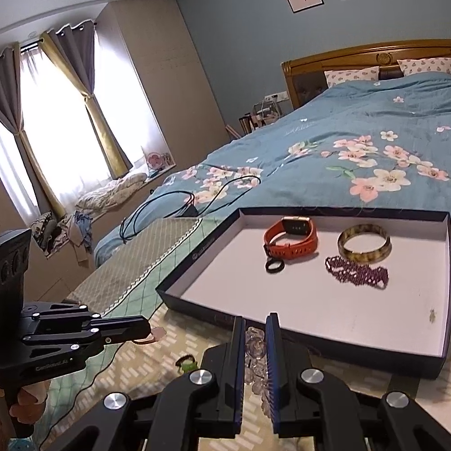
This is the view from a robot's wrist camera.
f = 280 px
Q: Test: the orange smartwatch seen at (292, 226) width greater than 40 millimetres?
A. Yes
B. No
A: A
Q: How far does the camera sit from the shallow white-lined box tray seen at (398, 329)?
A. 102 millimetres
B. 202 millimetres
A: B
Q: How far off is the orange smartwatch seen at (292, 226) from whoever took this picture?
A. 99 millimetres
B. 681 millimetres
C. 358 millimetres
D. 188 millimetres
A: C
